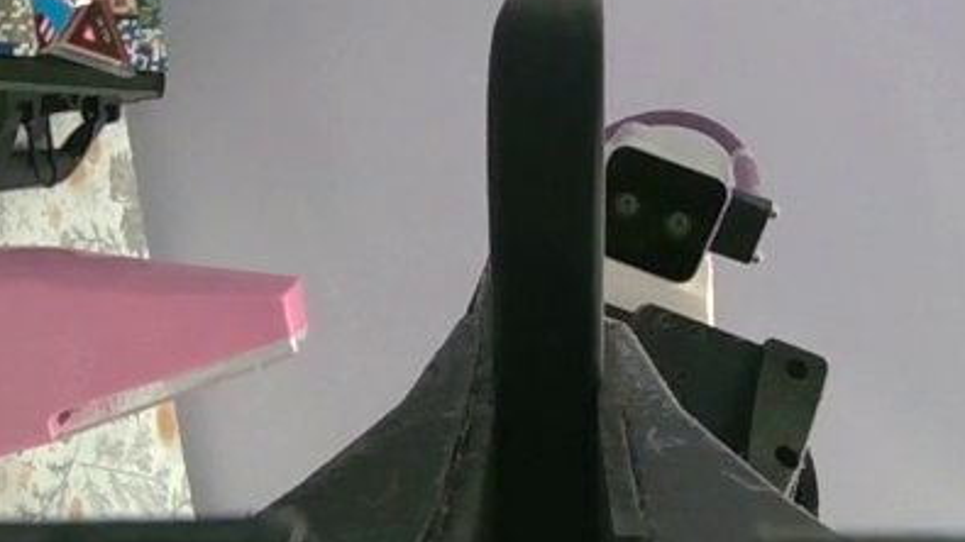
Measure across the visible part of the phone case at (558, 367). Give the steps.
Physical size ~ 1.0 cm
Opposite edges: (494, 367), (600, 367)
Apparent size = 600 - 494 = 106 px
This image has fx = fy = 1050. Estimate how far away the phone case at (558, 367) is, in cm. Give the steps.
Depth = focal length * physical size / apparent size = 1050 * 1.0 / 106 = 9.9 cm
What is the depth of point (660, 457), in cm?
9.3
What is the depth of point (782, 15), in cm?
89.7
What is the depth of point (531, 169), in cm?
10.0
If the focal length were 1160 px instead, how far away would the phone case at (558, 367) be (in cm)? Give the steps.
Depth = focal length * physical size / apparent size = 1160 * 1.0 / 106 = 10.9 cm
